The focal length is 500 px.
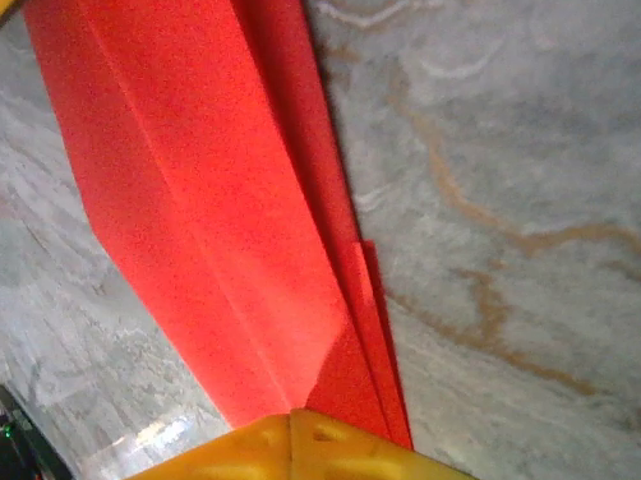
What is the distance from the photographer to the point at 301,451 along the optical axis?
0.242ft

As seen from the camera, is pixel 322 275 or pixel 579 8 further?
pixel 322 275

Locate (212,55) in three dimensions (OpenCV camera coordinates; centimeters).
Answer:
(-1.6, -2.7, 7.2)

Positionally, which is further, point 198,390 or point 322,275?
point 198,390

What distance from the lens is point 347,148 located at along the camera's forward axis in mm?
64

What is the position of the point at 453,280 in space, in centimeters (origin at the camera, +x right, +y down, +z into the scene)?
(1.5, 0.5, 5.9)

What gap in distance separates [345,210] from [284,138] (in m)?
0.013

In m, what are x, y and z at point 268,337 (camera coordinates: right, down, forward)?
(-0.009, 0.017, 0.087)

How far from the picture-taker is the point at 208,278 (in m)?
0.098

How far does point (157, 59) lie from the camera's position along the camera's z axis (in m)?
0.082

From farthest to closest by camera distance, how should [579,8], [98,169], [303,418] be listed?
[98,169], [303,418], [579,8]

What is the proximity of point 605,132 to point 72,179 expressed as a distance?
0.445ft

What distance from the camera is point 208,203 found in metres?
0.086

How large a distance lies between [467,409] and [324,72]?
4.6cm

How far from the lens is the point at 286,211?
2.86 inches

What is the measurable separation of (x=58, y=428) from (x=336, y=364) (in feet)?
1.017

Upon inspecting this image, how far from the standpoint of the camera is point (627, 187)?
44mm

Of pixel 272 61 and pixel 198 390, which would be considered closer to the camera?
pixel 272 61

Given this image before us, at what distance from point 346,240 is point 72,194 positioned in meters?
0.109

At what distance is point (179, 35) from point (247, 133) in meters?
0.019

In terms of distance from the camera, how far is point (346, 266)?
69 mm

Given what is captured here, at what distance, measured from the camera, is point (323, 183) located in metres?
0.067

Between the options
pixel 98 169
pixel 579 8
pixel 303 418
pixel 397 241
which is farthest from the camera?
pixel 98 169
